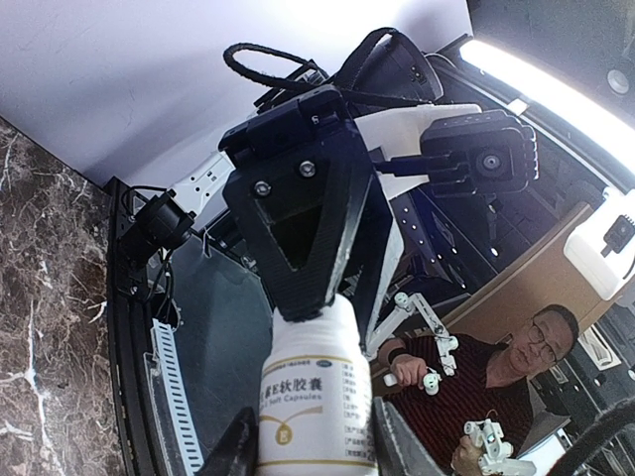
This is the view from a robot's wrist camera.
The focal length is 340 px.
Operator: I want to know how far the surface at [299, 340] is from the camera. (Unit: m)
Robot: Roughly 0.096 m from the viewpoint.
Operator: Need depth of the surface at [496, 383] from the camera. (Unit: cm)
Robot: 88.7 cm, roughly.
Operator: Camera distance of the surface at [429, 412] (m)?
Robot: I'd say 0.914 m.
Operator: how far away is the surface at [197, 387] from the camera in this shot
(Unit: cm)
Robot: Depth: 48.3 cm.
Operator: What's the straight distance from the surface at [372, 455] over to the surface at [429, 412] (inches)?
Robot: Looks like 40.6 in.
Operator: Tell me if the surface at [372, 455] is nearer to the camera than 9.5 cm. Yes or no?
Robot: Yes.
